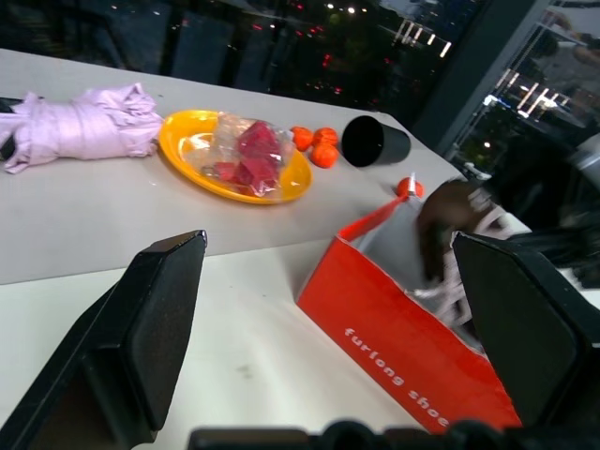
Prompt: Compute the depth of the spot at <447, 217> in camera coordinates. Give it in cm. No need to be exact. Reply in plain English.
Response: Roughly 30 centimeters.

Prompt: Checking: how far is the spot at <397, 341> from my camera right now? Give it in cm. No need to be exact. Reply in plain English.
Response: It's roughly 27 centimeters from the lens.

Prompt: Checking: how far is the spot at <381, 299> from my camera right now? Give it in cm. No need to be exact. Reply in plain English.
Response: Depth: 26 centimeters.

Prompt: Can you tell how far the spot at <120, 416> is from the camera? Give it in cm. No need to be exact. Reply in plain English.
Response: Maybe 6 centimeters.

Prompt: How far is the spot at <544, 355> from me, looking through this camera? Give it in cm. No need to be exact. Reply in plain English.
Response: The camera is 7 centimeters from the spot at <544, 355>.

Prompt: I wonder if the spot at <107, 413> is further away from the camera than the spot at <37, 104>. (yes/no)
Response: No

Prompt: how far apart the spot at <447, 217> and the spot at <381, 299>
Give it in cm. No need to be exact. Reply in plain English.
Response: Close to 9 centimeters.

